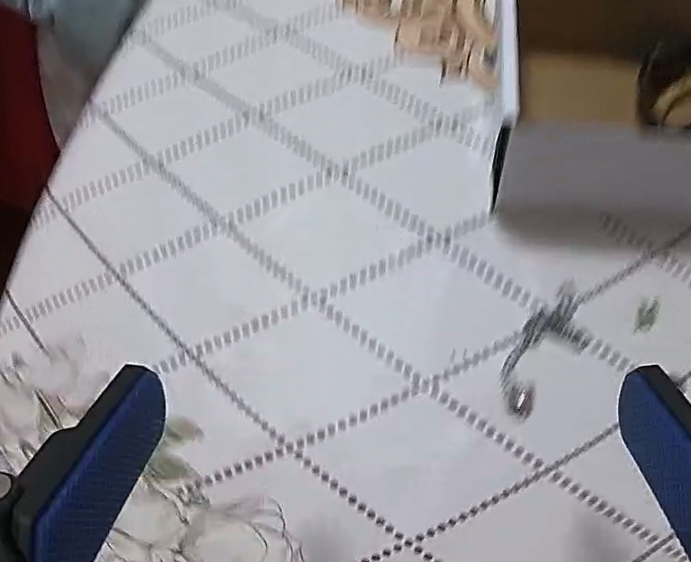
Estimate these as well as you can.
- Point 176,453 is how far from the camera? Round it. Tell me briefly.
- Point 176,453 has a depth from the camera of 23 cm.
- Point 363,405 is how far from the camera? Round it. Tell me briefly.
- Point 363,405 has a depth from the camera of 23 cm.
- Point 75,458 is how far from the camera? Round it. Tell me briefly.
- Point 75,458 has a depth from the camera of 8 cm.
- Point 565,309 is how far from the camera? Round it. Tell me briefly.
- Point 565,309 has a depth from the camera of 23 cm.
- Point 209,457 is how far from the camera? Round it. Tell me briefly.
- Point 209,457 has a depth from the camera of 23 cm.
